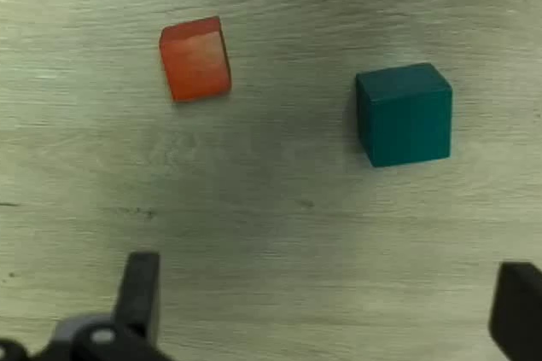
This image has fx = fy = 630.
Q: Ignore everything else; how wide is the orange cube at (196, 61)?
A. 8.8 centimeters
B. 4.2 centimeters
A: B
Q: I'm wondering how far the orange cube at (196, 61) is from the green cube at (405, 118).
A. 13.6 centimeters
B. 25.9 centimeters
A: A
